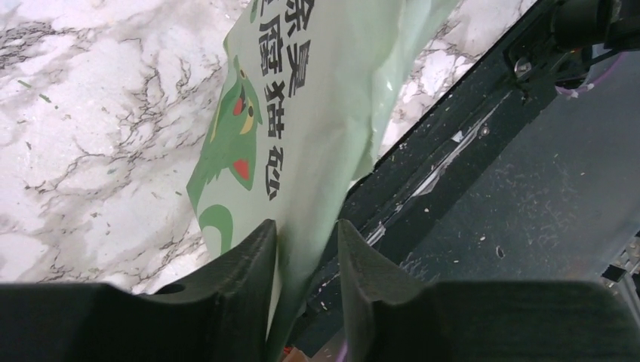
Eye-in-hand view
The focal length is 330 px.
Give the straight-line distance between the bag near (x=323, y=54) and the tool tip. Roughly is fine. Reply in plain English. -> Measured at the fingertips, my distance to the bag near (x=323, y=54) is 3 inches.
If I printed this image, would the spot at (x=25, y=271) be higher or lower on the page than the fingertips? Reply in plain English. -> In the image, the spot at (x=25, y=271) appears lower than the fingertips.
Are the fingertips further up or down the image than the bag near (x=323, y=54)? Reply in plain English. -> The fingertips are further down in the image.
